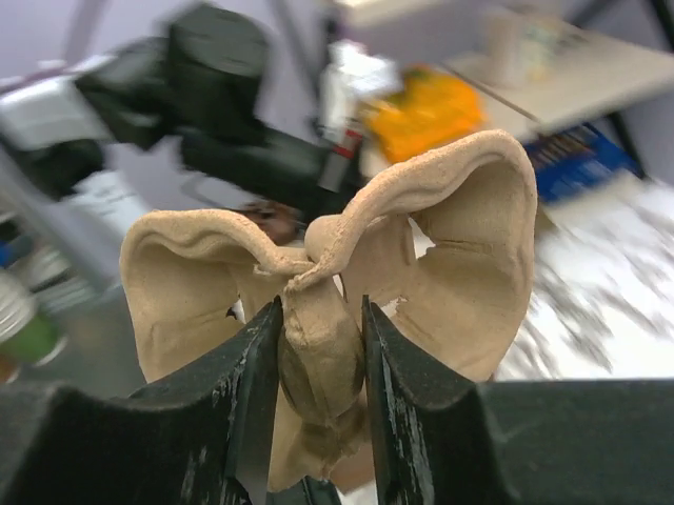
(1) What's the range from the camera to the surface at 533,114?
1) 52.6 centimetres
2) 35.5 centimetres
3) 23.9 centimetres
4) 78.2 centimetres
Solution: 1
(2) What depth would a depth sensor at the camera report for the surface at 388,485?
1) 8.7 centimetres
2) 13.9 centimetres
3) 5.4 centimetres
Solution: 1
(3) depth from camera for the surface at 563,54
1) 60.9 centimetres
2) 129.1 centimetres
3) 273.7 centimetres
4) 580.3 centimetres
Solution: 1
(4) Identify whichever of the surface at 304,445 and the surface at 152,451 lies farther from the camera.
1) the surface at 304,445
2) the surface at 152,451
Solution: 1
